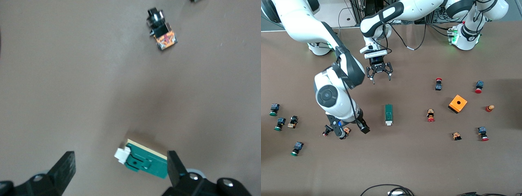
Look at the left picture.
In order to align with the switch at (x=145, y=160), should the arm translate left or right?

right

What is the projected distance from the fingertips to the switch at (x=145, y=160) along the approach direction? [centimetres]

18.2

